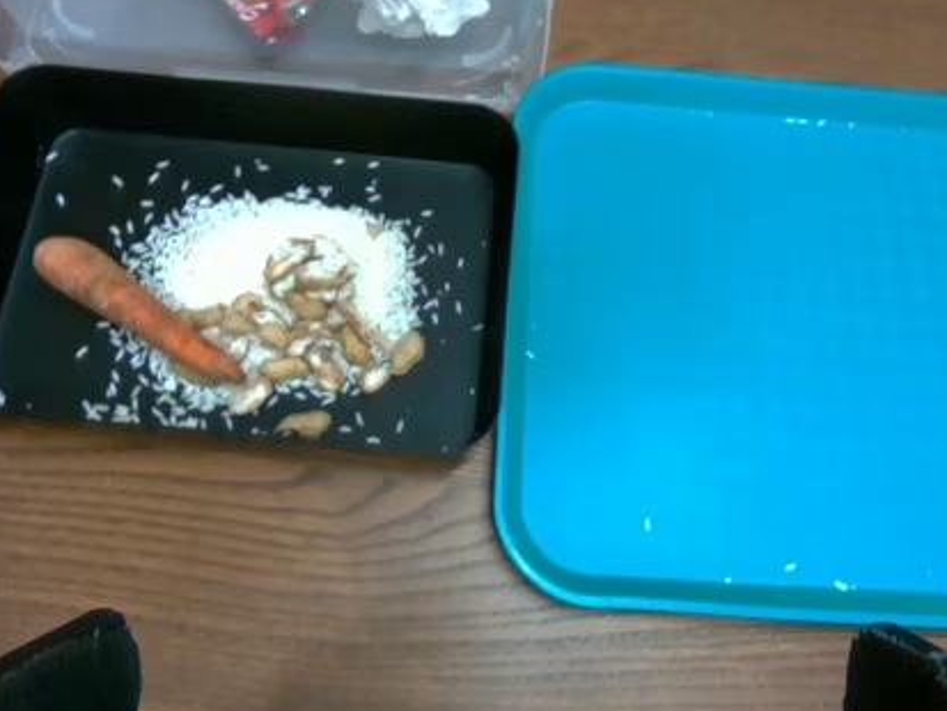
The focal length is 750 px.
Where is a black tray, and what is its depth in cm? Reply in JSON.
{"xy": [51, 99], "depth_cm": 39.0}
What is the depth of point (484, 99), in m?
0.43
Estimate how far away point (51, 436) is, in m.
0.36
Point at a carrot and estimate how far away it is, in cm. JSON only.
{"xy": [76, 269], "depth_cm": 36.0}
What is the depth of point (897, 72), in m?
0.46
